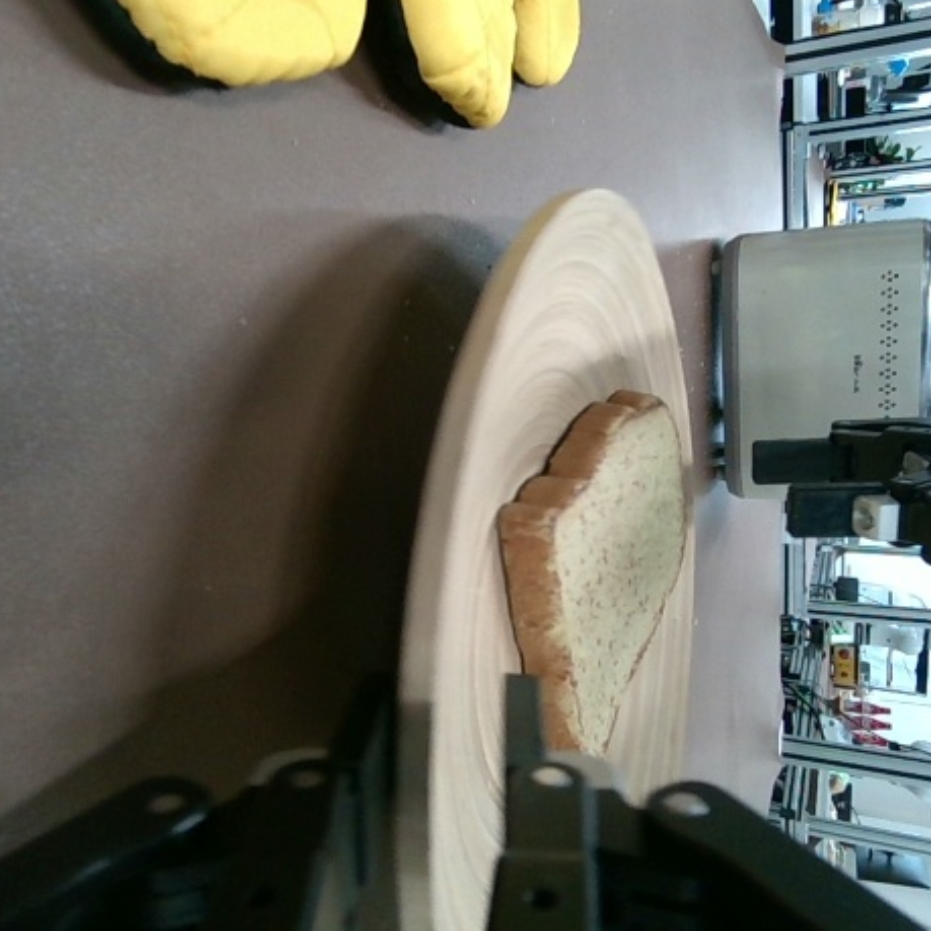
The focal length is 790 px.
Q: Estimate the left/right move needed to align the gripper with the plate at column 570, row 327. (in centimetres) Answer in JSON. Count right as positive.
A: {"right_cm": 3.4}
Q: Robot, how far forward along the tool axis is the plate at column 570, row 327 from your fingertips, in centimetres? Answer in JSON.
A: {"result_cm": 10.3}
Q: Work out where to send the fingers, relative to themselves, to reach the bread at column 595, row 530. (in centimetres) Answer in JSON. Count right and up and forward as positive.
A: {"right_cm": 4.1, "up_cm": 2.9, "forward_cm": 9.2}
